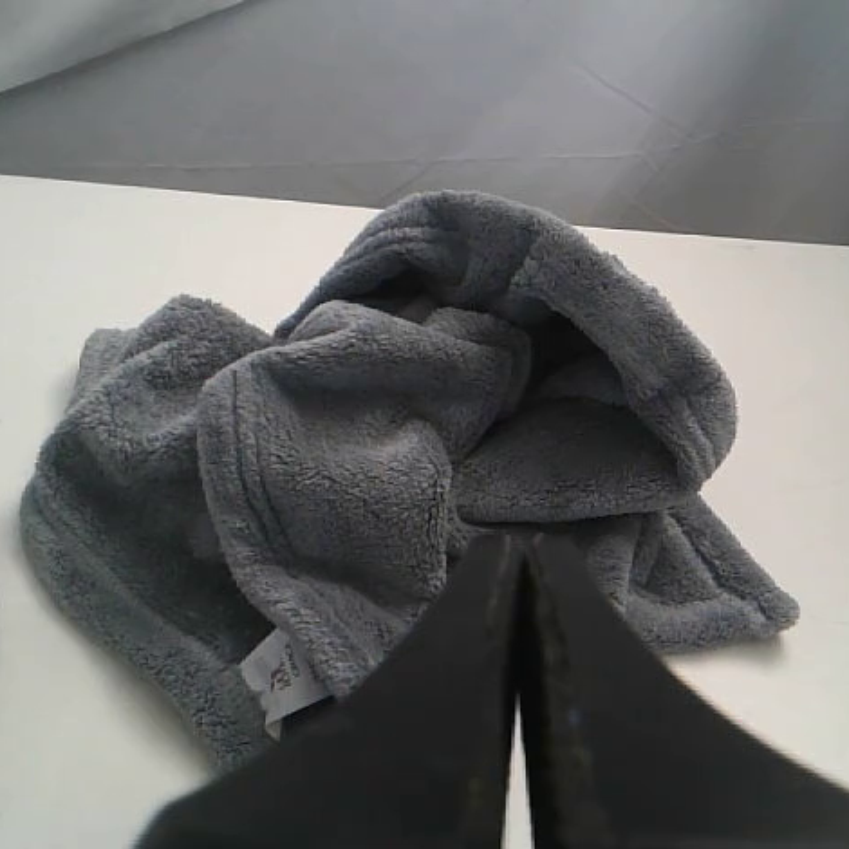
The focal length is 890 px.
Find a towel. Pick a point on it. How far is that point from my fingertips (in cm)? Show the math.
Where the fingertips would meet: at (522, 647), depth: about 12.0 cm
Towel: at (241, 483), depth: about 30.9 cm
Forward = object depth - fingertip depth = 30.9 - 12.0 = 18.9 cm
Right of the fingertips: about -9.5 cm
Down from the fingertips: about -0.4 cm
Distance = sqrt(forward^2 + right^2 + down^2) = sqrt(18.9^2 + (-9.5)^2 + (-0.4)^2) = 21.2 cm
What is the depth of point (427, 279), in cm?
38.0
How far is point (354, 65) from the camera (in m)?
1.062
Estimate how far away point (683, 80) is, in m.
1.061
